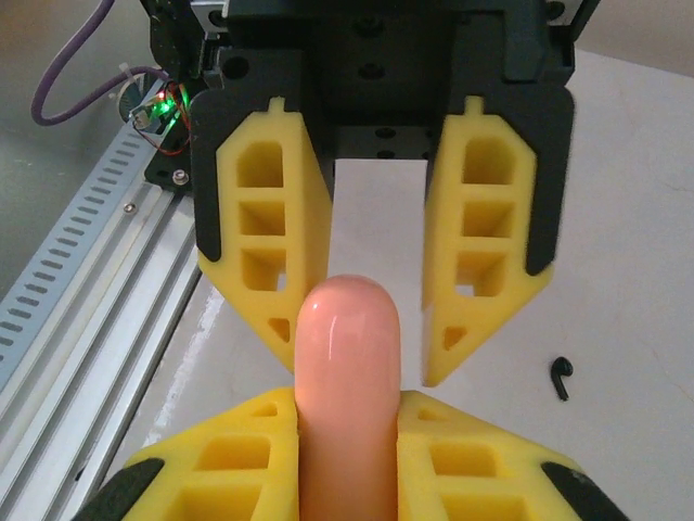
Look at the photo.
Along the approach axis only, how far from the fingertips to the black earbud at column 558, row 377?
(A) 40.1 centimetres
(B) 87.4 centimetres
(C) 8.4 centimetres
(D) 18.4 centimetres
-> D
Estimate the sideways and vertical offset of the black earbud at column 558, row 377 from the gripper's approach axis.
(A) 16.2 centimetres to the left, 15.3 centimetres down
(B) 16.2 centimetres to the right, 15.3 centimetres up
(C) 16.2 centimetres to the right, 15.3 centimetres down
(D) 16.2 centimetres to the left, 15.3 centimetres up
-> C
